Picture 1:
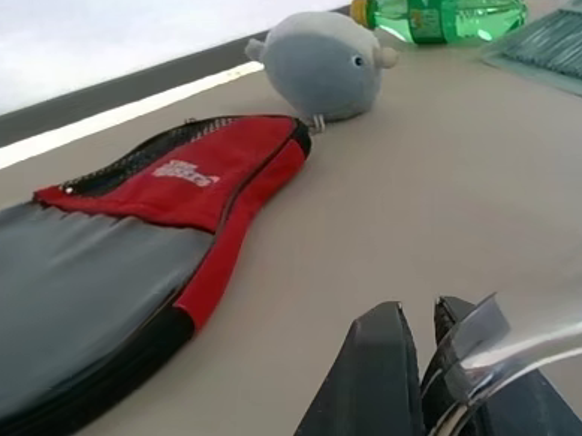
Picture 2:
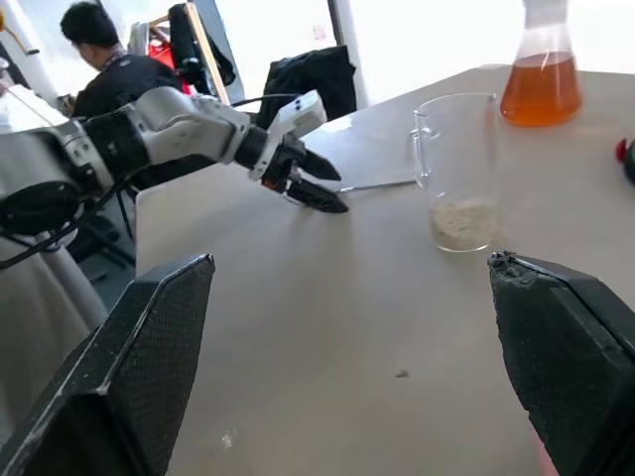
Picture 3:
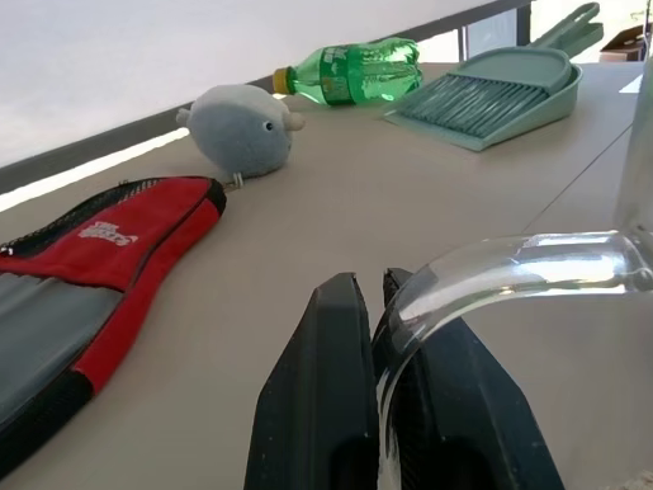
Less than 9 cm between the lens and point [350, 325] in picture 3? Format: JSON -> {"estimate": true}
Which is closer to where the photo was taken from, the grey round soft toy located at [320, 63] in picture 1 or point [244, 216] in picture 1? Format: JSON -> {"estimate": "point [244, 216] in picture 1"}
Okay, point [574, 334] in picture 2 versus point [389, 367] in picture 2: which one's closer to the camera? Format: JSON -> {"estimate": "point [574, 334] in picture 2"}
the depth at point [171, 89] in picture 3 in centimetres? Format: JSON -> {"estimate_cm": 69.2}
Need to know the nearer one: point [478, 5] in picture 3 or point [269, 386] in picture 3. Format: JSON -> {"estimate": "point [269, 386] in picture 3"}
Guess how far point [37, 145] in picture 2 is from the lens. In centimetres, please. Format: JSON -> {"estimate_cm": 33.9}
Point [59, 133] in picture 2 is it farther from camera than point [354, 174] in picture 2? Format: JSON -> {"estimate": false}
